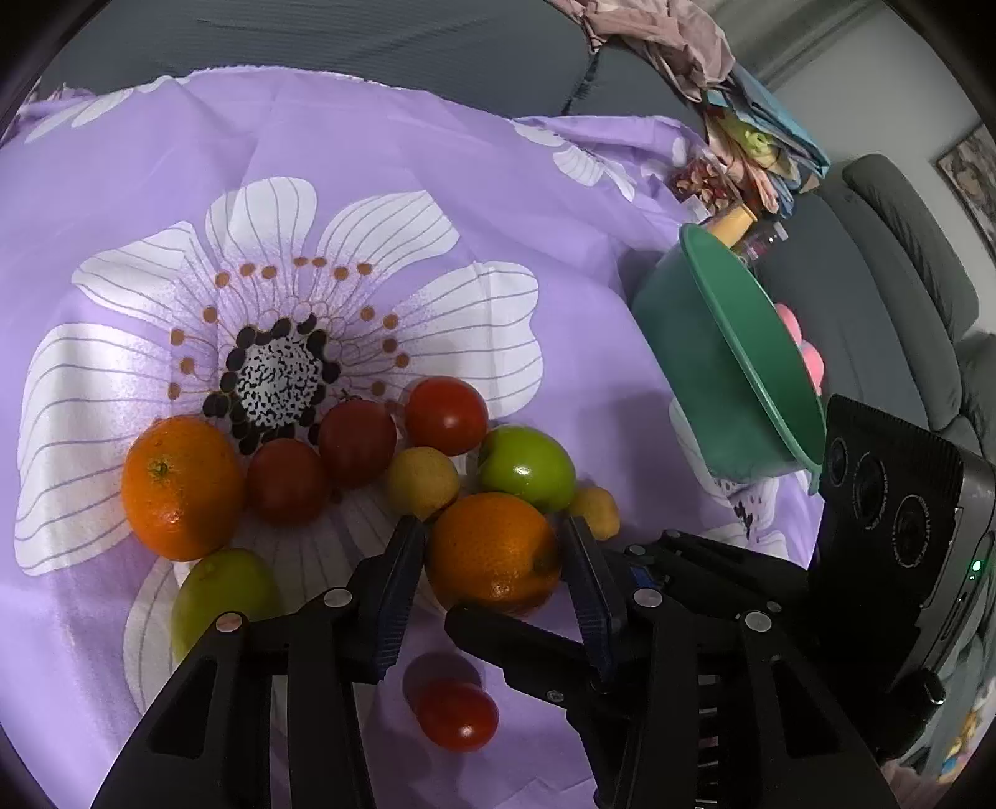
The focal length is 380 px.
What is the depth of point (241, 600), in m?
0.076
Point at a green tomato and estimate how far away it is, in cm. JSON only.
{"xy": [520, 462], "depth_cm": 13.6}
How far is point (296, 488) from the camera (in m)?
0.103
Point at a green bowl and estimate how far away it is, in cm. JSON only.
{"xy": [728, 355], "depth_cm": 16.7}
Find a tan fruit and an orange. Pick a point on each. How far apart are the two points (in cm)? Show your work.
Tan fruit: pixel (423, 481), depth: about 12.1 cm
Orange: pixel (181, 478), depth: about 7.5 cm
Difference in the image plane: about 5.9 cm
Depth difference = 12.1 - 7.5 = 4.6 cm
Total distance = sqrt(difference in the image plane^2 + depth difference^2) = sqrt(5.9^2 + 4.6^2) = 7.5 cm
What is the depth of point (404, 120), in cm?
24.0
